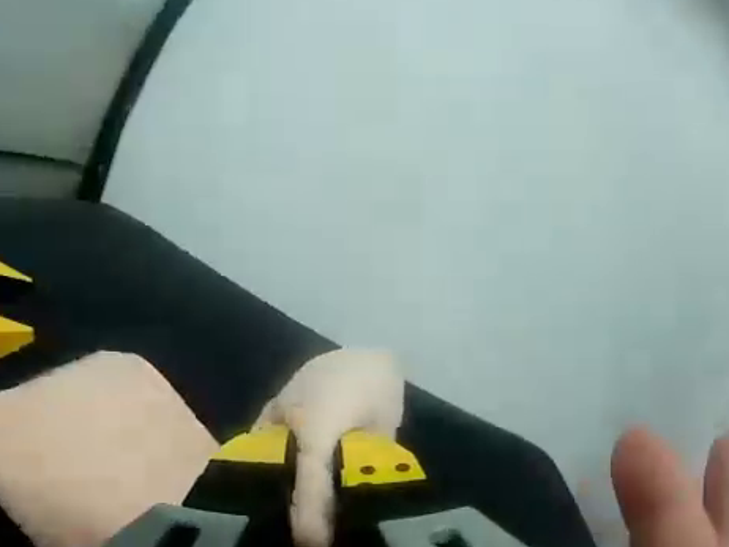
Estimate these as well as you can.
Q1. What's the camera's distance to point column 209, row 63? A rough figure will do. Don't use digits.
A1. Five hundred ninety-eight millimetres

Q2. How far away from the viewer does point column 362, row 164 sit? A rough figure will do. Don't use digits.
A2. Five hundred eighty-five millimetres

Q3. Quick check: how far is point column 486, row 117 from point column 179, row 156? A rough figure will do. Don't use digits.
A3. Six hundred fifty-two millimetres

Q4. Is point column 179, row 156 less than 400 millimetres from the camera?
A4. No

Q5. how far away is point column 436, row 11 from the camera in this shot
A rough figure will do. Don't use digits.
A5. Five hundred twenty-eight millimetres

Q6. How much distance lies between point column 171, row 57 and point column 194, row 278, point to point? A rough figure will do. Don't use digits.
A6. Five hundred ninety-four millimetres

